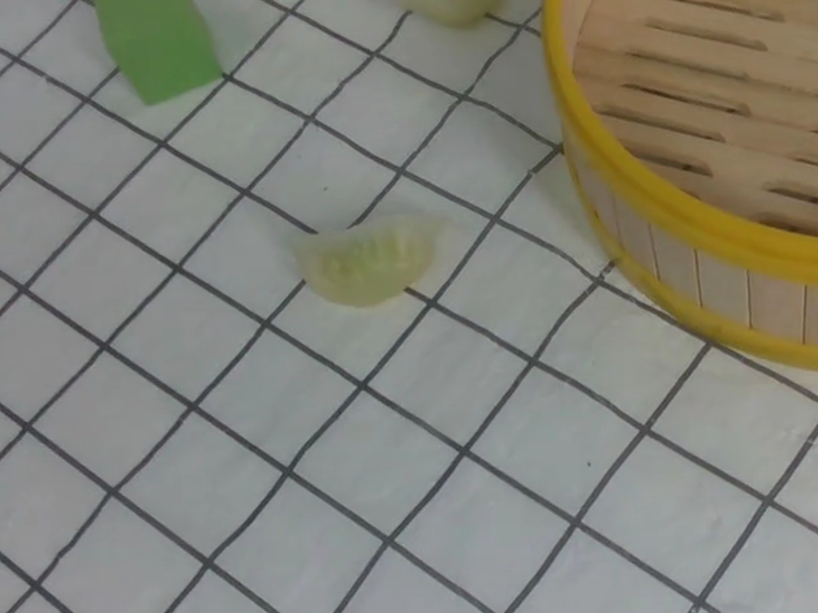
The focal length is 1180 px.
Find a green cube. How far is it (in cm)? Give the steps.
Location: (156, 35)
Opposite edges: (110, 53), (201, 16)
Apparent span = sqrt((201 - 110)**2 + (53 - 16)**2) = 98 px
Physical span ~ 4.0 cm
Depth = focal length * physical span / apparent span = 1180 * 4.0 / 98 = 48.2 cm
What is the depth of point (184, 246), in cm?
46.4
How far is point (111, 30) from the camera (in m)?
0.48
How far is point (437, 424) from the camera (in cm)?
40.9
